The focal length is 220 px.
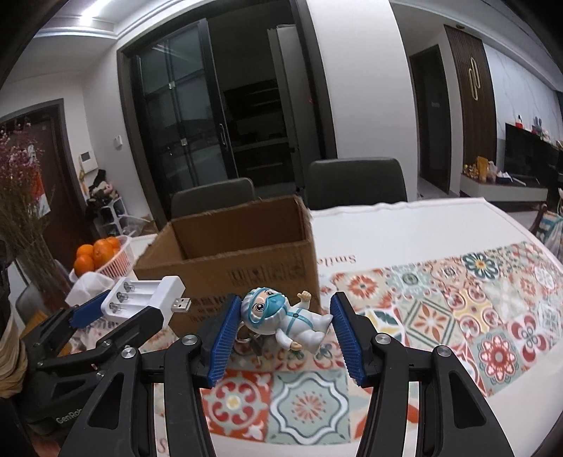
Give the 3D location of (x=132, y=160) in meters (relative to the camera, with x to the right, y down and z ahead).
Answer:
(-1.253, -0.668, 1.363)

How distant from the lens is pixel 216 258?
21.4 centimetres

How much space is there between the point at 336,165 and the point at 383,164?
7.03 inches

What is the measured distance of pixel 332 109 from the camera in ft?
3.70

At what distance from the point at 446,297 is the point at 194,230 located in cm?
43.9

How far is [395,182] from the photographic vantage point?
2.305ft

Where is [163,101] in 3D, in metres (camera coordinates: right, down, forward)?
(-0.930, -1.085, 1.210)

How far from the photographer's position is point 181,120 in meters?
1.30

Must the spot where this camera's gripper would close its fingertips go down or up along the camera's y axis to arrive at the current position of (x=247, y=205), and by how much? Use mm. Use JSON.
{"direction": "up", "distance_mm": 94}

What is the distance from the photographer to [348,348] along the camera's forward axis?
3.18 inches

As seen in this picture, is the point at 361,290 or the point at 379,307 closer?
the point at 379,307

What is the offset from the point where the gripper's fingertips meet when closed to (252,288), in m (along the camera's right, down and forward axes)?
(-0.037, 0.014, 0.106)

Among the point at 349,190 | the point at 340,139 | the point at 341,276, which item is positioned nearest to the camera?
the point at 341,276

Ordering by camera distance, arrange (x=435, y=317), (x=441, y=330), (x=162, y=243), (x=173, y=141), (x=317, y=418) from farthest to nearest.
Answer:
(x=173, y=141) → (x=162, y=243) → (x=435, y=317) → (x=441, y=330) → (x=317, y=418)

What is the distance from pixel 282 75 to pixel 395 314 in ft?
5.27

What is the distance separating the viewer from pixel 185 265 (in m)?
0.22

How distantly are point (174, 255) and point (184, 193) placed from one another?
50.4 cm

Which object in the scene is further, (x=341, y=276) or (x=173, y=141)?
(x=173, y=141)

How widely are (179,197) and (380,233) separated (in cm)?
70.8

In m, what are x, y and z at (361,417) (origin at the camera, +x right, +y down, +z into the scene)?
(0.082, 0.188, 0.164)

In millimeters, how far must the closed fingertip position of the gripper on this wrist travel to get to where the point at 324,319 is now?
30

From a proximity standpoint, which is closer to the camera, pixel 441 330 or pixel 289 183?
pixel 441 330

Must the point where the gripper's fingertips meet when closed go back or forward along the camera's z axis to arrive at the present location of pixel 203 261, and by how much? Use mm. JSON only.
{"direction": "forward", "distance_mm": 86}

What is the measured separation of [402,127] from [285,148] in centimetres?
212.6

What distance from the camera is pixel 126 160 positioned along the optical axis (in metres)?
1.36

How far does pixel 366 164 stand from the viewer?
2.378 feet

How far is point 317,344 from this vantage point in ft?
0.32
